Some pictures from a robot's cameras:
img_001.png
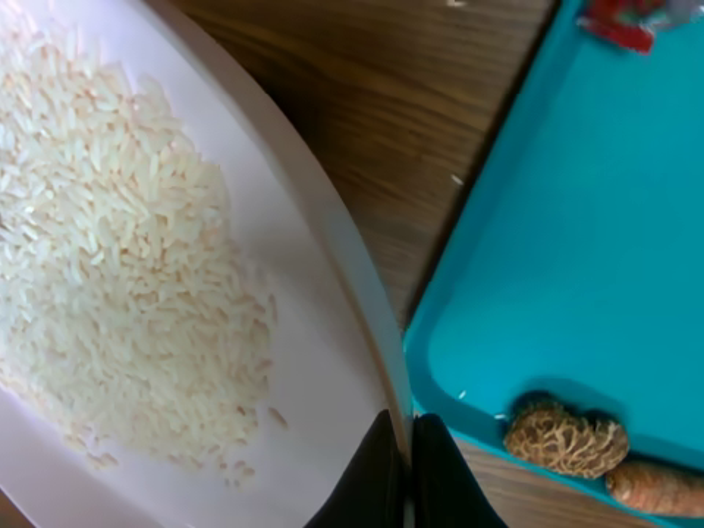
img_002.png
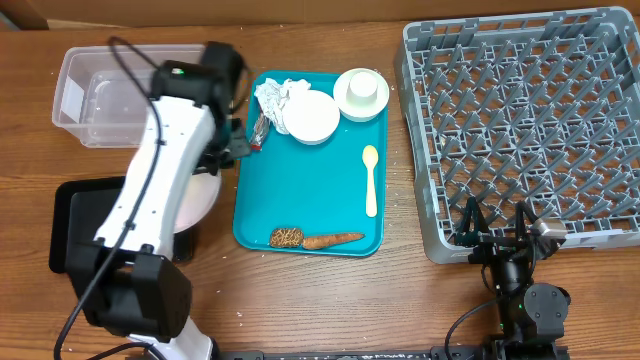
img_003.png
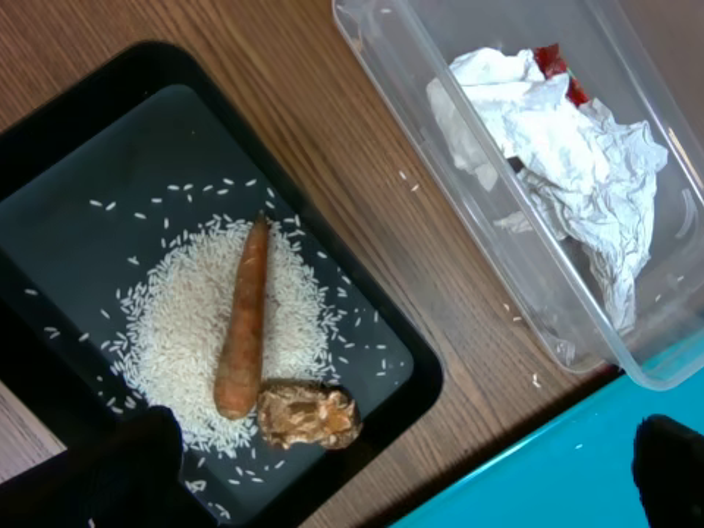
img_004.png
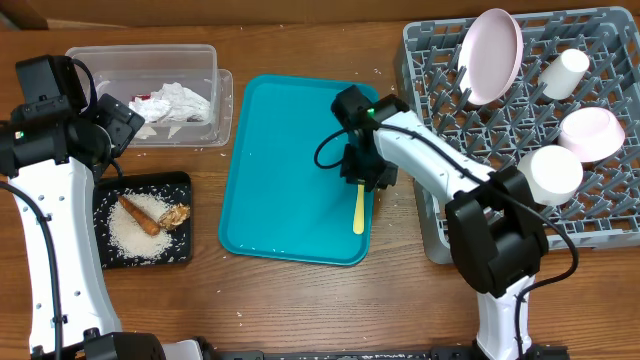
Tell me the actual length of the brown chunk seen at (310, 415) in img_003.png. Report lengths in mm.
62
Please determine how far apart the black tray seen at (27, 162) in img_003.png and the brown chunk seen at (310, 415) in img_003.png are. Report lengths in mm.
223
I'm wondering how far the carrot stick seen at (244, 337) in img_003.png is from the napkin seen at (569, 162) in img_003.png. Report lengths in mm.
228
